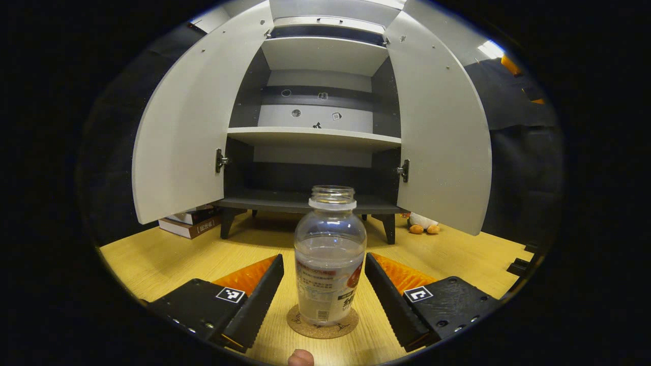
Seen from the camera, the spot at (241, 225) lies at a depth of 492 millimetres.
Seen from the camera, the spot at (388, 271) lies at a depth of 109 millimetres.
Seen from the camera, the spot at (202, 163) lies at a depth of 250 millimetres.
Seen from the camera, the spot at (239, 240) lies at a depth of 387 millimetres.
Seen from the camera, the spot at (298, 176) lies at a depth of 625 millimetres.
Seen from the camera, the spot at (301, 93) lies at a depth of 582 millimetres.
